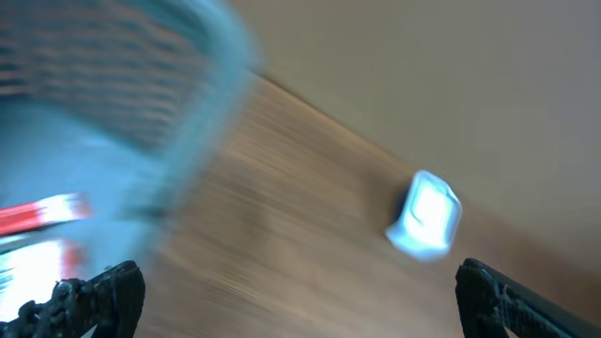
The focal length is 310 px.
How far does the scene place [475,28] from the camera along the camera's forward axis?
0.407 meters

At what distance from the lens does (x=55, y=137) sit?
0.367 meters

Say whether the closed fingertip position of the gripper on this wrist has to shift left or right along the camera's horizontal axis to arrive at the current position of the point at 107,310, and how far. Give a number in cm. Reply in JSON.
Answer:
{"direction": "left", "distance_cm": 5.0}

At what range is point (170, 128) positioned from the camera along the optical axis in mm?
447

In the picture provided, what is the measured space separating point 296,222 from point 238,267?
4.64 inches

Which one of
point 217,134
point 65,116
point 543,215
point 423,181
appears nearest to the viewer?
point 65,116

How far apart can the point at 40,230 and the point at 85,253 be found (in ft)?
0.169

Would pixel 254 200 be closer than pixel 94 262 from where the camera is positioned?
No

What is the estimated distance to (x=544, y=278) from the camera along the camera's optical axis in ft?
2.341

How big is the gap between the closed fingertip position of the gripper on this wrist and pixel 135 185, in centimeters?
35.8

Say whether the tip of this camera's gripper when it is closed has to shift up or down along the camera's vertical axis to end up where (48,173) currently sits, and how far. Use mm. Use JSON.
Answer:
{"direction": "up", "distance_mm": 30}

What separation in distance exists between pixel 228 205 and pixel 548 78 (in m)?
0.498

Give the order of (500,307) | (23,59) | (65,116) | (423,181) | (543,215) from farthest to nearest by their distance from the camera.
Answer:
(543,215) → (423,181) → (65,116) → (23,59) → (500,307)

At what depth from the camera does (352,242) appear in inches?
21.01

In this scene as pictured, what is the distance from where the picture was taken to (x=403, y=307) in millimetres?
523

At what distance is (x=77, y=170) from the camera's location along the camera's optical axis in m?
0.364

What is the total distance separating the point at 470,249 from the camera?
0.651 m

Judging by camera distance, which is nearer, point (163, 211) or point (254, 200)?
point (163, 211)

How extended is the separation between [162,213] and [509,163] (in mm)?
608

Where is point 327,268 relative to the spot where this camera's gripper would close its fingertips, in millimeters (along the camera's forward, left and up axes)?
(398, -41, -127)

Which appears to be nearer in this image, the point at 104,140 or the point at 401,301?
the point at 104,140

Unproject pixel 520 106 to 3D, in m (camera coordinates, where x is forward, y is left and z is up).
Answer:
(0.473, -0.342, 0.099)

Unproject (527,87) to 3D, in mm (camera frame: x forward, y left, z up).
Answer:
(446, -332, 121)

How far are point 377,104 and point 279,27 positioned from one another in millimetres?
222

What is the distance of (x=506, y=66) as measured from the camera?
17.00 inches

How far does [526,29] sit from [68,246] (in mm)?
609

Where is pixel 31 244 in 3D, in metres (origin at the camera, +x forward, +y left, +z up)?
(0.318, 0.286, -0.079)
